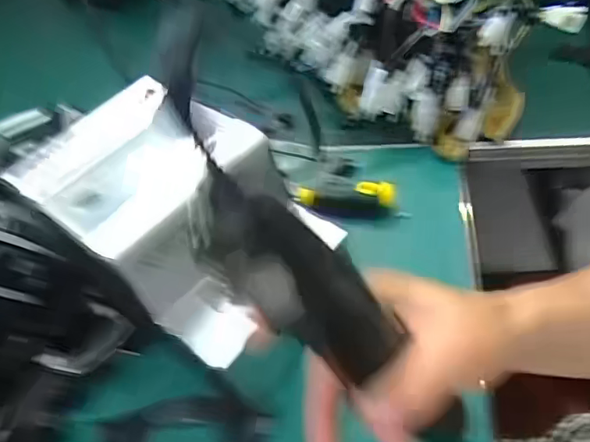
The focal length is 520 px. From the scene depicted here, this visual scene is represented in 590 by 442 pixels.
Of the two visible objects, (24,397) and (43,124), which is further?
(43,124)

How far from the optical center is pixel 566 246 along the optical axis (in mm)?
1105

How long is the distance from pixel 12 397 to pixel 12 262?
0.303 ft

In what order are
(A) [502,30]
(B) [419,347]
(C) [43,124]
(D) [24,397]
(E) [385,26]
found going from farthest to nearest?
(C) [43,124]
(E) [385,26]
(A) [502,30]
(D) [24,397]
(B) [419,347]

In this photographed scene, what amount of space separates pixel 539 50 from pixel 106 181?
1.531 feet

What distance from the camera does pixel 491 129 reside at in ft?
1.71

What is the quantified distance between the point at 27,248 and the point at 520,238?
0.83m

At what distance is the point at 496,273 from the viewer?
1.04m

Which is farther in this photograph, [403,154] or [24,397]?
[403,154]

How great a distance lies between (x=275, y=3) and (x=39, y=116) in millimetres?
296

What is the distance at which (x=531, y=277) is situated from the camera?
1.05 m

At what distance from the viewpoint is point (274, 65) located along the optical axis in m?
0.64

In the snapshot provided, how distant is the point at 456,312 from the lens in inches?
9.53

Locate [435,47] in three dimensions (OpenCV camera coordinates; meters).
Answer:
(0.137, -0.169, 0.489)

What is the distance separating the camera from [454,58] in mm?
507

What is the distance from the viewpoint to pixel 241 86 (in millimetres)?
612

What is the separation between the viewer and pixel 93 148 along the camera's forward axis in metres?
0.35

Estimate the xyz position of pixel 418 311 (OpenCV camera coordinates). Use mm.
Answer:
(58, 42, 238)

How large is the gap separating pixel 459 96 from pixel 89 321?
37.0 cm

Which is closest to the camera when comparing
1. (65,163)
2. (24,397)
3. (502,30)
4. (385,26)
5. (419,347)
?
(419,347)

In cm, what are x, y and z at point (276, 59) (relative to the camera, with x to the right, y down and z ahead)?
(-2.0, -19.6, 63.2)

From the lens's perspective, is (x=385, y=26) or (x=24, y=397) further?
(x=385, y=26)

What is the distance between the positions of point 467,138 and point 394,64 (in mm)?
106
